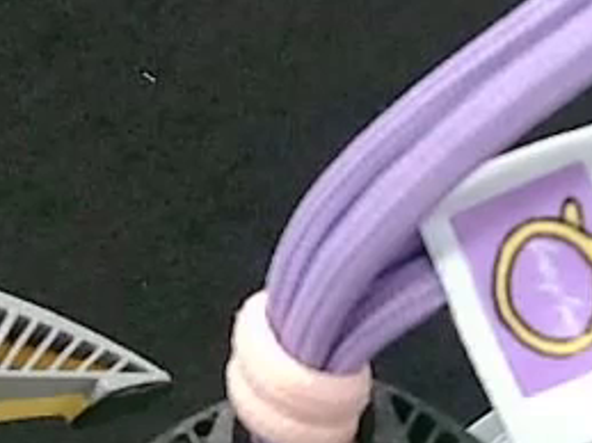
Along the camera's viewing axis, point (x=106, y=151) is 32.2cm out.
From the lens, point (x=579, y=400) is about 10.0cm away.
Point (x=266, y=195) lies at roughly 32.4cm from the camera.
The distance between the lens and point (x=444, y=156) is 10.3cm.
